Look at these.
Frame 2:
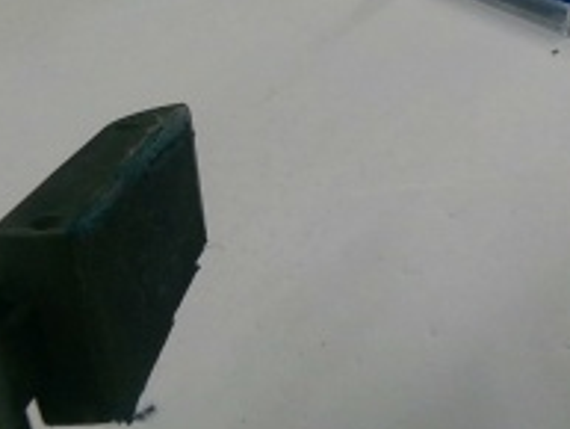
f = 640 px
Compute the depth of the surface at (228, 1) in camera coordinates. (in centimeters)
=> Roughly 31.0 cm.
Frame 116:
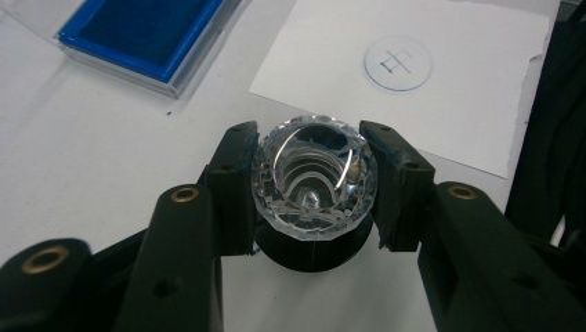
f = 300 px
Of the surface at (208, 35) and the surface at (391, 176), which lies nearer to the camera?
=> The surface at (391, 176).
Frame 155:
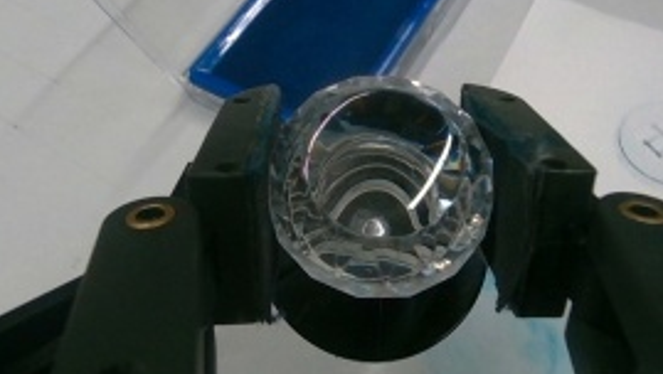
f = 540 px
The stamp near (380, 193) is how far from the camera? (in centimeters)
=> Roughly 9.8 cm.
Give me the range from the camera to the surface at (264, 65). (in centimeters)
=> Roughly 24.1 cm.
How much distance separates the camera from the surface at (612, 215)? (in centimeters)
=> Roughly 7.8 cm.
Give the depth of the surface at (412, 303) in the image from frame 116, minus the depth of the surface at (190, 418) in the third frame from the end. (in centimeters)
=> -5.1 cm.
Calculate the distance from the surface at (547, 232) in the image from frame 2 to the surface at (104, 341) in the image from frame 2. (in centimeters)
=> Roughly 14.2 cm.
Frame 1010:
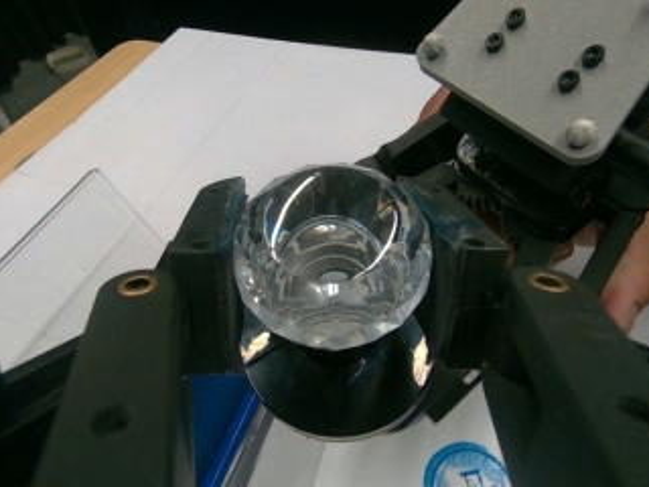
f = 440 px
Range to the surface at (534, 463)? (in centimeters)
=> Roughly 6.7 cm.
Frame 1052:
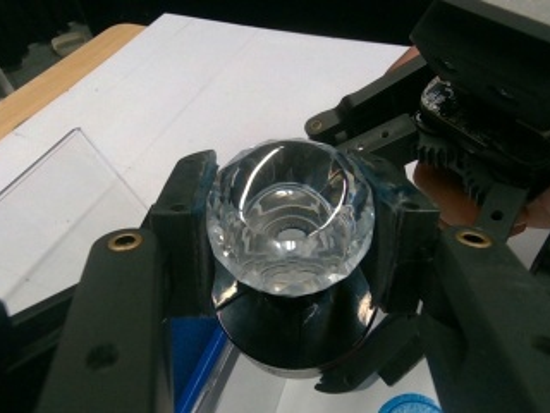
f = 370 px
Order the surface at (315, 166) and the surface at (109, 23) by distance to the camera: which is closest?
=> The surface at (315, 166).
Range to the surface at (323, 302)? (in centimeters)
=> Roughly 10.5 cm.
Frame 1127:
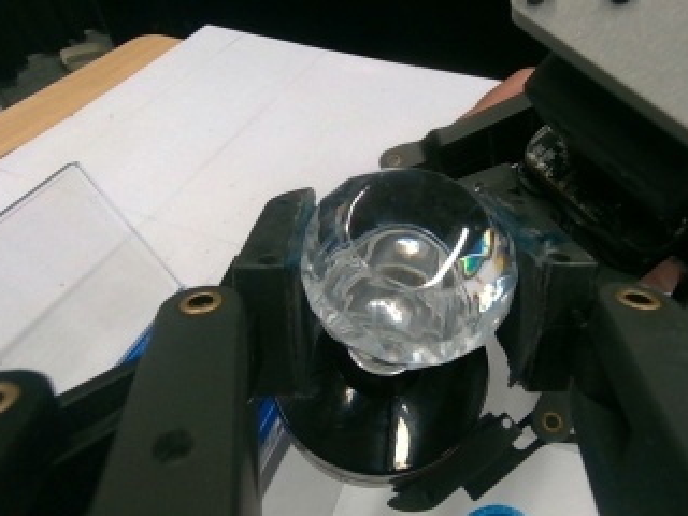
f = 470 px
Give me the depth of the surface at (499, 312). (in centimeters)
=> Roughly 8.5 cm.
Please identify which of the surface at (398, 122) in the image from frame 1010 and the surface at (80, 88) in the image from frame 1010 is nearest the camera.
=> The surface at (398, 122) in the image from frame 1010.
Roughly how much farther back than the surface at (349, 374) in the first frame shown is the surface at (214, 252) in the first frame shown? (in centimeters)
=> Roughly 4.1 cm.
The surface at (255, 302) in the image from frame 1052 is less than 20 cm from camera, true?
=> Yes.
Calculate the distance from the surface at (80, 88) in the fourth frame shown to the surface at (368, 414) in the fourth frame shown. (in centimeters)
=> Roughly 53.8 cm.
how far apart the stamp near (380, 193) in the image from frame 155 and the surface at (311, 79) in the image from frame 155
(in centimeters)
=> Roughly 14.4 cm.
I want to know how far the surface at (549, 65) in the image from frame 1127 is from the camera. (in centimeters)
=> Roughly 10.0 cm.
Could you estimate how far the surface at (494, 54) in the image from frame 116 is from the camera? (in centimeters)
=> Roughly 17.4 cm.
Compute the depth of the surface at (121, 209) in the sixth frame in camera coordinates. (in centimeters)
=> Roughly 33.4 cm.
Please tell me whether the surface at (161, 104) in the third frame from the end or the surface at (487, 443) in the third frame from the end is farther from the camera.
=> The surface at (161, 104) in the third frame from the end.
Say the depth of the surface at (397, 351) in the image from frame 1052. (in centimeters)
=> Roughly 11.5 cm.
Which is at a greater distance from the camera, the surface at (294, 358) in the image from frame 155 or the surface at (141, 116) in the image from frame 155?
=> The surface at (141, 116) in the image from frame 155.
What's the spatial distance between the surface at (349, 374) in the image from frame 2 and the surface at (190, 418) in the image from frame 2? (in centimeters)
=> Roughly 4.6 cm.
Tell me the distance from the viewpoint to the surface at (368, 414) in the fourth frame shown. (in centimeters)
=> Roughly 10.2 cm.
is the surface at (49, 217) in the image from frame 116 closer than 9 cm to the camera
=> No.
